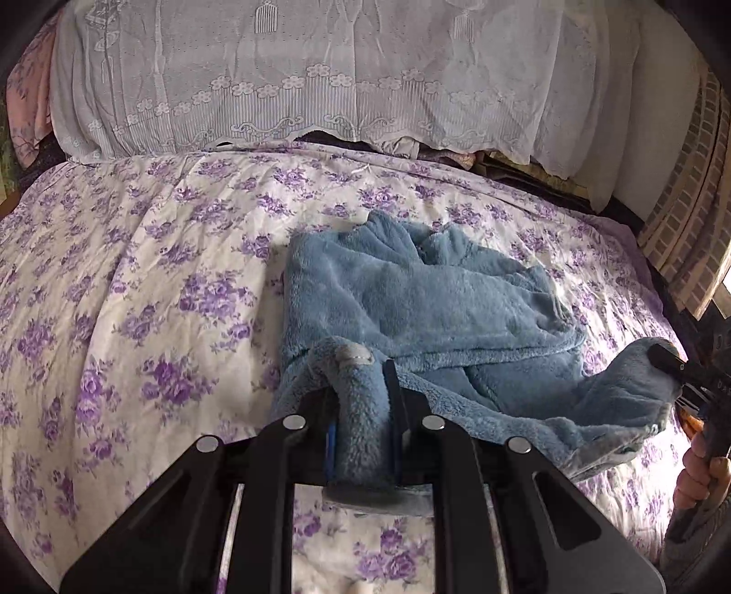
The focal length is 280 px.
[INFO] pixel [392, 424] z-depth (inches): 3
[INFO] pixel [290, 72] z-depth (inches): 19
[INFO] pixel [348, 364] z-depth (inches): 4
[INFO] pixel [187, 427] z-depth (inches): 6
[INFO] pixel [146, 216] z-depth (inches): 12
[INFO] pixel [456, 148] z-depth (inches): 24
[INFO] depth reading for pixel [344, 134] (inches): 24
